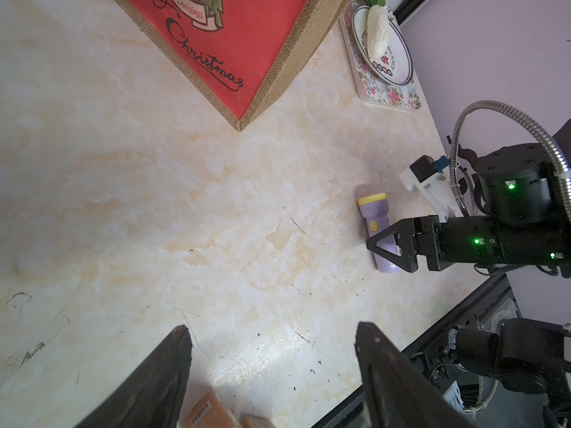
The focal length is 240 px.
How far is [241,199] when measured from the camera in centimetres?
31.6

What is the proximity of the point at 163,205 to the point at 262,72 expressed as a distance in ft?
0.585

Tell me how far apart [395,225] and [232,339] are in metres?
0.260

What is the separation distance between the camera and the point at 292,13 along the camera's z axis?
0.202 metres

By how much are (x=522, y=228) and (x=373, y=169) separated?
23.9cm

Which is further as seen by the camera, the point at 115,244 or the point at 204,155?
the point at 204,155

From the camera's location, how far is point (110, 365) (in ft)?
0.703

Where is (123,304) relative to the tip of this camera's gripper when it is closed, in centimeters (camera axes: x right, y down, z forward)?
(-15.3, 3.6, 13.1)

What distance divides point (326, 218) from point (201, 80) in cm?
26.3

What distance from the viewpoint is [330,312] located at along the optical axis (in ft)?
1.161

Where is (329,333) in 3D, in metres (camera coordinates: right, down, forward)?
(0.060, 0.157, 0.346)

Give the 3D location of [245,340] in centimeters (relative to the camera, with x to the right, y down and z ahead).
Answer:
(-4.7, 13.9, 28.3)

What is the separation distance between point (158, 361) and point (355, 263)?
36.2 cm

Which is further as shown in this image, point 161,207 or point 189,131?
point 189,131

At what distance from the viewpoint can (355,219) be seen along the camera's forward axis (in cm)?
42.2

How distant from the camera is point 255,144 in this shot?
34.6 cm

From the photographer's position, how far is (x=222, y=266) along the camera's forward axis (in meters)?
0.285

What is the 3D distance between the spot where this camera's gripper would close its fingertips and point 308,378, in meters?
0.267

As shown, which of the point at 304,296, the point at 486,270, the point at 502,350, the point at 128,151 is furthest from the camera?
the point at 486,270

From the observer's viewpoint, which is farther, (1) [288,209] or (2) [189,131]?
(1) [288,209]

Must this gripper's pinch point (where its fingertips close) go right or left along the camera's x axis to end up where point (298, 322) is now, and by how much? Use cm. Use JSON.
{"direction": "right", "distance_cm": 2.2}

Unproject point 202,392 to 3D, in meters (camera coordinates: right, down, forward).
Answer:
(-0.087, 0.173, 0.249)

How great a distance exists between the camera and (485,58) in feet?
2.049

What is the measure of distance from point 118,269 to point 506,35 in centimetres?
90.0

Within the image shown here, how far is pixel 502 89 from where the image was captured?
610 mm

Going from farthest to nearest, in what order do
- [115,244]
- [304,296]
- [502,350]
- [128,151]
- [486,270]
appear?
[486,270], [502,350], [304,296], [128,151], [115,244]

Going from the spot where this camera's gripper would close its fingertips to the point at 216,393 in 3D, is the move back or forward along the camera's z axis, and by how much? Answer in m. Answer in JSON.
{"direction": "forward", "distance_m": 0.151}
